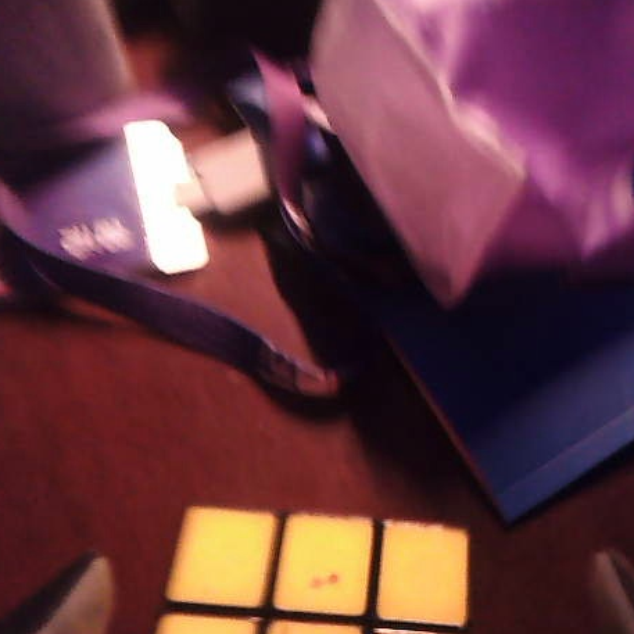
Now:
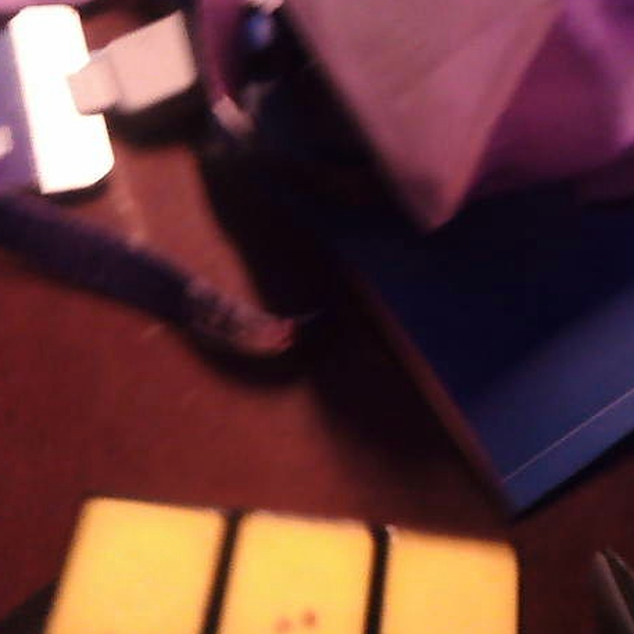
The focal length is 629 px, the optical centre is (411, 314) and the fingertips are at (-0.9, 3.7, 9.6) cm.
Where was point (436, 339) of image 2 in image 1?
[448, 388]
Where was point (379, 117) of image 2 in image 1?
[405, 224]
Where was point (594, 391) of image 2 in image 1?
[571, 430]
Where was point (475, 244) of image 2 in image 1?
[480, 316]
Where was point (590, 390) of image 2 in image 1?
[567, 429]
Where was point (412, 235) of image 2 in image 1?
[434, 309]
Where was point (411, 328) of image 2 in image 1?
[430, 379]
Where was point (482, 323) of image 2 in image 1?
[484, 377]
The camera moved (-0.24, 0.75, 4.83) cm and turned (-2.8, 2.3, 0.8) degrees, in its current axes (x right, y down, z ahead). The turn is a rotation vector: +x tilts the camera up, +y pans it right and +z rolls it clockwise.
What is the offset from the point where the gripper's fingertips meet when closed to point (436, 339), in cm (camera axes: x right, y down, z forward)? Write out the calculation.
In image 1: (448, 388)
Lens distortion: small
Corrected for the turn = (448, 388) rotated by (2.8, -2.3, -0.8) degrees = (423, 357)
Disparity in y = 357 - 339 = 18 px
Pixels from centre = 357 - 314 = 43 px
Depth = (focal length * move down - pixels from centre * move ahead) / disparity = (629 * 0.75 - 43 * 4.83) / 18 = (471.75 - 207.69) / 18 = 264.06 / 18 = 14.7 cm
Right of the camera = (x - centre x) * depth / focal length = (436 - 411) * 14.7 / 629 = 0.6 cm
Down from the camera = (y - centre y) * depth / focal length = (339 - 314) * 14.7 / 629 = 0.6 cm
Offset = (right, down, depth) - fingertips = (0.6, 0.6, 14.7) - (-0.9, 3.7, 9.6) = (1.5, -3.1, 5.1) cm
Would closing now pinch that exact spot? no
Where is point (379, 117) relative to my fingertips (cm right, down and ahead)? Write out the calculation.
In image 1: (405, 224)
Lens distortion: small
Corrected for the turn = (405, 224) rotated by (2.8, -2.3, -0.8) degrees = (378, 193)
Disparity in y = 193 - 117 = 76 px
Pixels from centre = 193 - 314 = -121 px
Depth = (focal length * move down - pixels from centre * move ahead) / disparity = (629 * 0.75 - (-121) * 4.83) / 76 = (471.75 - (-584.43)) / 76 = 1056.18 / 76 = 13.9 cm
Right of the camera = (x - centre x) * depth / focal length = (379 - 411) * 13.9 / 629 = -0.7 cm
Down from the camera = (y - centre y) * depth / focal length = (117 - 314) * 13.9 / 629 = -4.4 cm
Offset = (right, down, depth) - fingertips = (-0.7, -4.4, 13.9) - (-0.9, 3.7, 9.6) = (0.2, -8.1, 4.3) cm
Would closing now pinch that exact spot? no
